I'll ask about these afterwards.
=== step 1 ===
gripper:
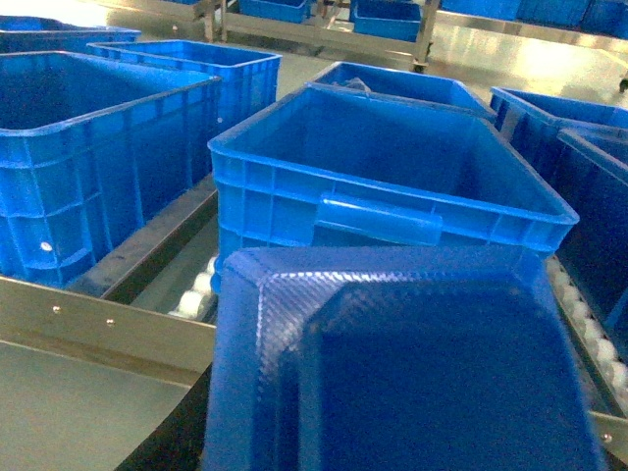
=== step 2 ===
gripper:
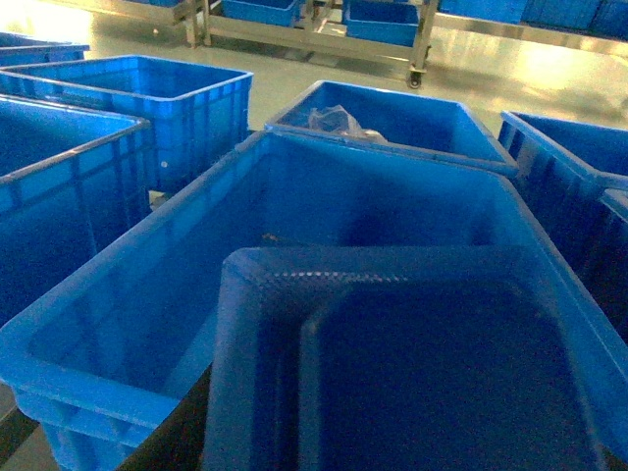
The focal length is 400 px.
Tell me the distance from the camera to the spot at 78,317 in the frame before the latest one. 38.7 cm
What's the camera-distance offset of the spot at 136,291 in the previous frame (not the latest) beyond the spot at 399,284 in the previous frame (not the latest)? 36.7 cm
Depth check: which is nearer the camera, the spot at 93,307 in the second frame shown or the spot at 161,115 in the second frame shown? the spot at 93,307 in the second frame shown
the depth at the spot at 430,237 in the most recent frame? 54.8 cm
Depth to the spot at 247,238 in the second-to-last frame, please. 37.6 cm
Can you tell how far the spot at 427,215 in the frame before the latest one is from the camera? 32.4 cm
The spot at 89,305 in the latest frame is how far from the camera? 21.9 cm
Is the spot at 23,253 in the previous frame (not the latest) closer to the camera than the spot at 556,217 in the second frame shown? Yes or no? yes
